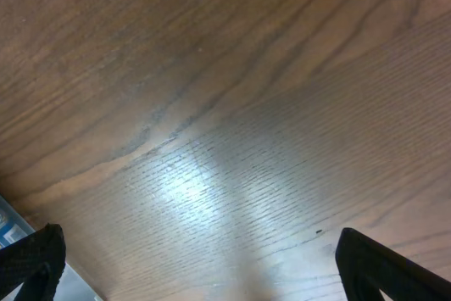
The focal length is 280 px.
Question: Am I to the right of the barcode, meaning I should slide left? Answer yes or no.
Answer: yes

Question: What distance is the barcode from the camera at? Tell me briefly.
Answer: Around 253 mm.

